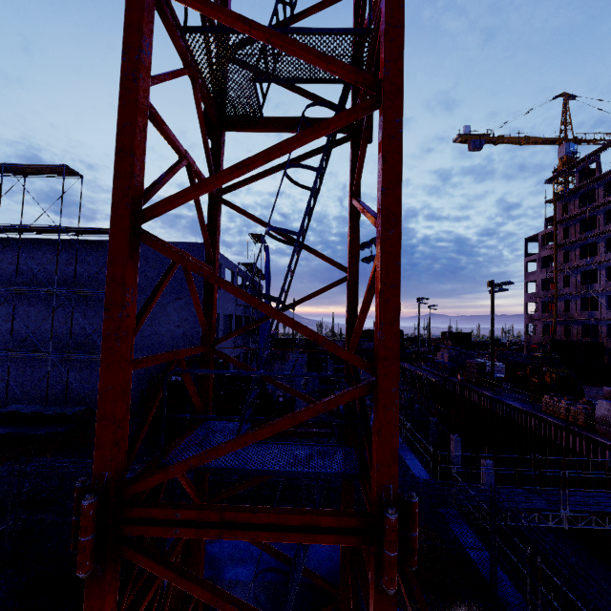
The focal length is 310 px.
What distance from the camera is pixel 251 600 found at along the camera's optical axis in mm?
4902

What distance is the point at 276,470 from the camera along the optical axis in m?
3.27

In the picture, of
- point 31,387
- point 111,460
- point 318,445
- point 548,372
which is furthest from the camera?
point 548,372

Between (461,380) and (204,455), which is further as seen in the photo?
(461,380)

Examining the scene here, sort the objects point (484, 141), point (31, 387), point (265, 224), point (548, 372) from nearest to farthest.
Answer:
point (265, 224) → point (31, 387) → point (548, 372) → point (484, 141)

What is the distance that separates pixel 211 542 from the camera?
5.73m

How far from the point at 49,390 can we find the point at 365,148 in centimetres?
2583

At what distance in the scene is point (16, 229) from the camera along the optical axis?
20.2 meters

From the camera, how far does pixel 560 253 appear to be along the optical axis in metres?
51.1

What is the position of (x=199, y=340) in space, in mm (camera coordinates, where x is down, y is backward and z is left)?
(2361, -20703, 7214)

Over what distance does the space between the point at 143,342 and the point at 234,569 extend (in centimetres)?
1856

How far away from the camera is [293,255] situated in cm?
418

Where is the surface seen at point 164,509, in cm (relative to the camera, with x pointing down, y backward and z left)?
(169, -253, 117)

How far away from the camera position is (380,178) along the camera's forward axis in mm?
2660

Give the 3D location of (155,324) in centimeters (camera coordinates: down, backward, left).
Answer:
(127, -2083, 1025)

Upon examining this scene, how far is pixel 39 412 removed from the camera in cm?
1664

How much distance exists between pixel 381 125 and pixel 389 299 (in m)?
1.54

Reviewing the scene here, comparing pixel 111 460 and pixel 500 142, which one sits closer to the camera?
pixel 111 460

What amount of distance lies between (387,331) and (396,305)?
9.0 inches

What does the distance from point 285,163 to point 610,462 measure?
24.6 metres

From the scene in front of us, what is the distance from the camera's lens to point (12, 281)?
2120 centimetres

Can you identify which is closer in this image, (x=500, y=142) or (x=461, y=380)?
(x=461, y=380)

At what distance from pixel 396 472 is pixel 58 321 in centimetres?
2559
